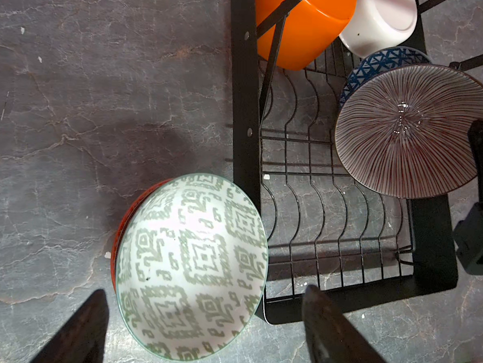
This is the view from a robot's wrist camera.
the plain orange rounded-square bowl at (320, 17) camera depth (centimetres): 25.9
3D dist the plain orange rounded-square bowl at (320, 17) to the white bowl at (191, 270) (centimetres): 24.5
the white bowl at (191, 270) width (real) (centimetres): 11.5
the white bowl at (191, 270) depth value (centimetres): 22.4
